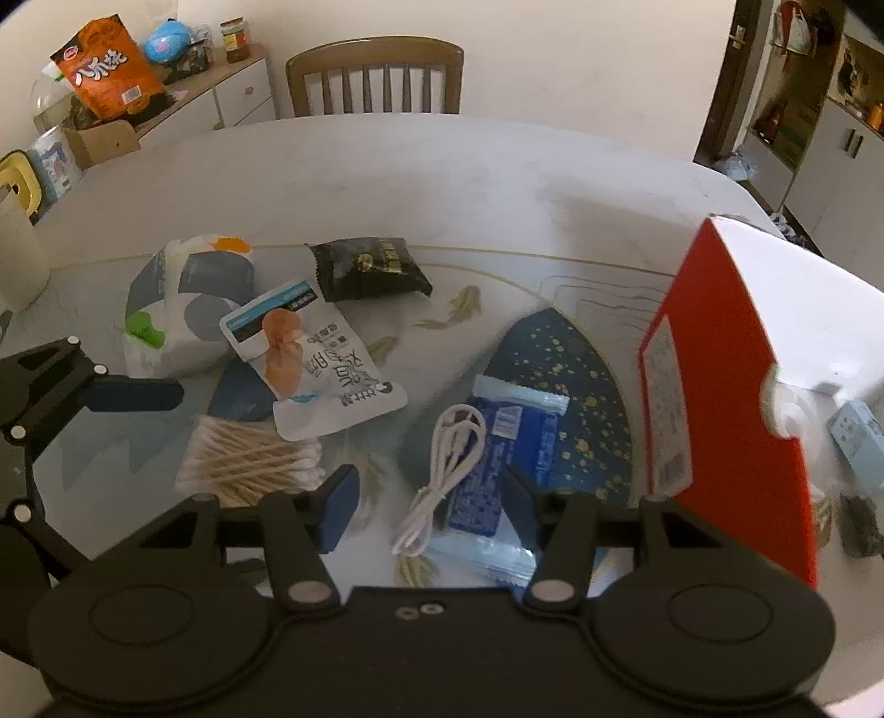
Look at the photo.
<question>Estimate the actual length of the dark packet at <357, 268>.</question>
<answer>6.1 cm</answer>
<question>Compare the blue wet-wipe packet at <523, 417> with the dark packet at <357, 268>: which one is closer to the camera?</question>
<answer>the blue wet-wipe packet</answer>
